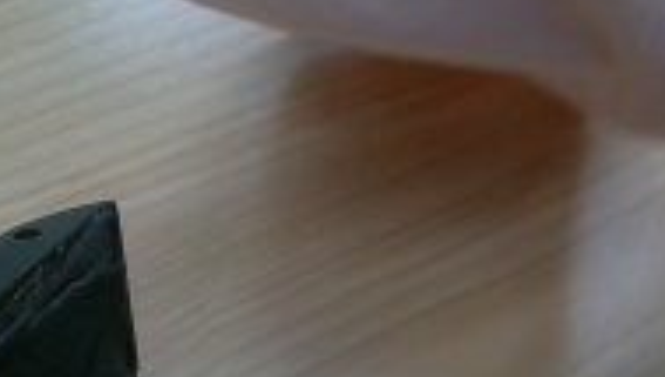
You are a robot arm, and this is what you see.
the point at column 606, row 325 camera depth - 12.3 centimetres.
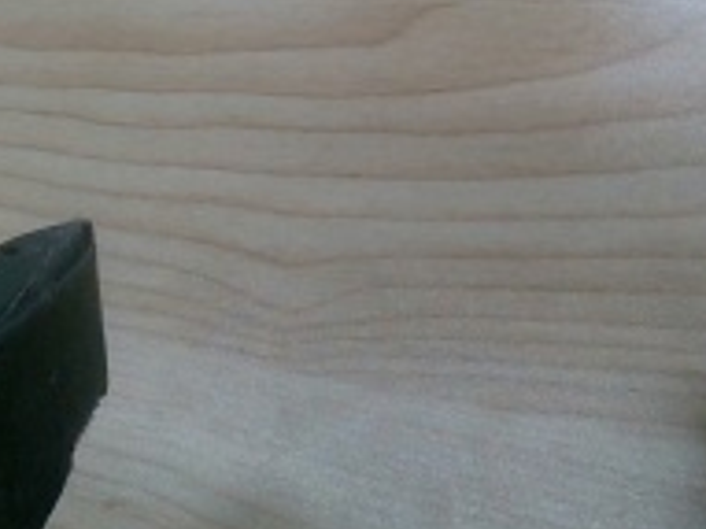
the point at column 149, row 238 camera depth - 14.6 centimetres.
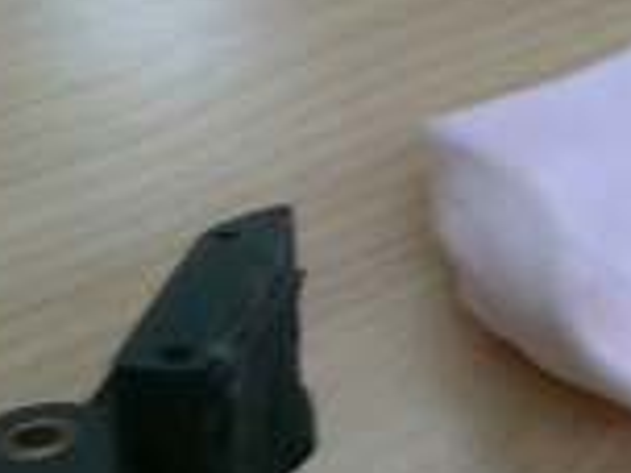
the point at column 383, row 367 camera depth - 14.9 centimetres.
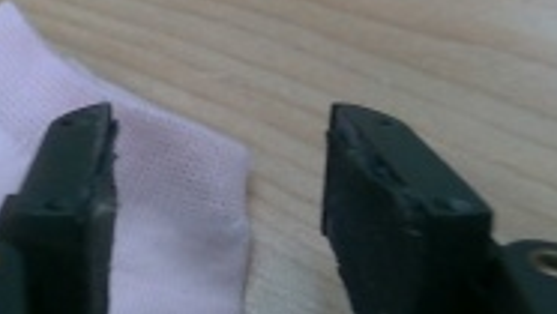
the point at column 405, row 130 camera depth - 9.4 centimetres.
